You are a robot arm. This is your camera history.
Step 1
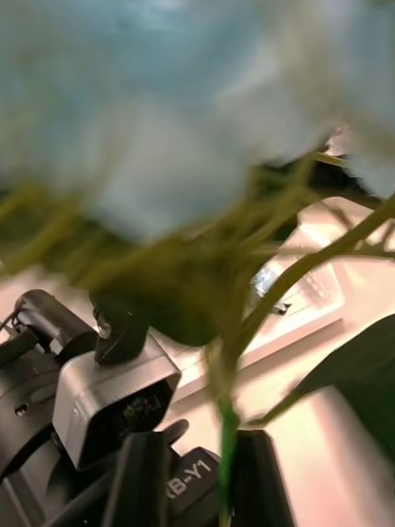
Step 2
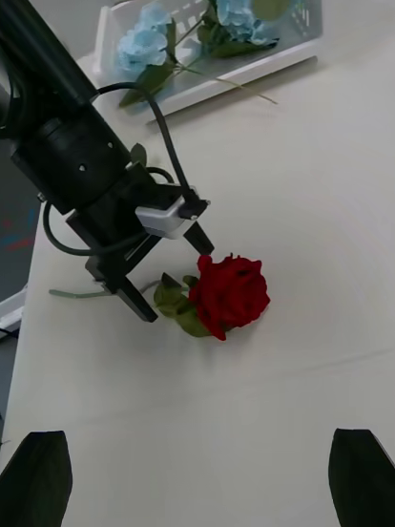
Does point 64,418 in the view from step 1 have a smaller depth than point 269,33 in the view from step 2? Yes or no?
yes
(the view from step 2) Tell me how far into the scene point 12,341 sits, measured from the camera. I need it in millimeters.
1568 mm
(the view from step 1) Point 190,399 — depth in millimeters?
585 mm
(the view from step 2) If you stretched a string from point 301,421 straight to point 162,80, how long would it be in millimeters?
537 mm
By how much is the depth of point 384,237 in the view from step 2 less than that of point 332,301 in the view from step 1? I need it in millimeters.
186 mm
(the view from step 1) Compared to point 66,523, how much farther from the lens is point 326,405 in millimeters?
322 mm
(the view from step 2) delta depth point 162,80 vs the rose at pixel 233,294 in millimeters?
250 mm
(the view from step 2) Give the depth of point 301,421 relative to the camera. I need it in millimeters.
330 mm
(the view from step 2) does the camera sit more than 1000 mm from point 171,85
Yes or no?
no
